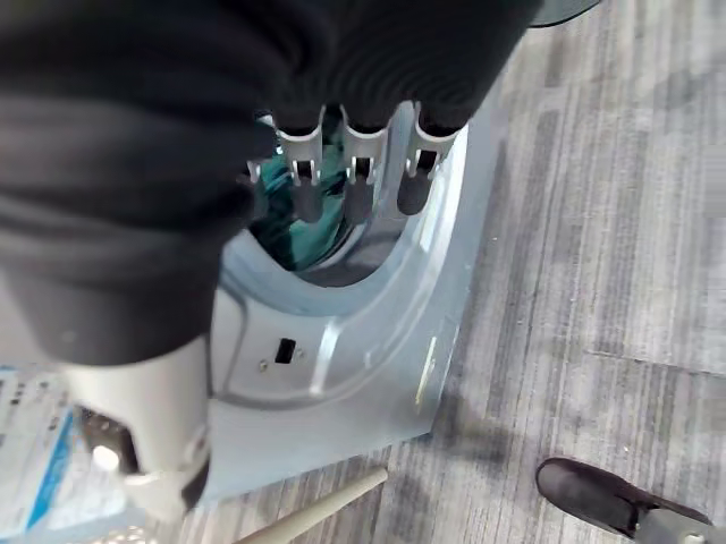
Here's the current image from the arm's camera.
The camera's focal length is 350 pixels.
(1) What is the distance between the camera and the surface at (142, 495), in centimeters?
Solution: 7.3 cm
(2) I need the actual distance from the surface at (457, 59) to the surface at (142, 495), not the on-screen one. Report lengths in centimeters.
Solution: 10.8 cm
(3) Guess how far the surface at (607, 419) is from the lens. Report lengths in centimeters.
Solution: 44.8 cm
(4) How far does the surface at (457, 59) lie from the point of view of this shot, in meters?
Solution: 0.068 m
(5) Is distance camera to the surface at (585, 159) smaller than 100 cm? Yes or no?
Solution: Yes
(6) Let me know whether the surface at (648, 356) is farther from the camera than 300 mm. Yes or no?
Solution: Yes
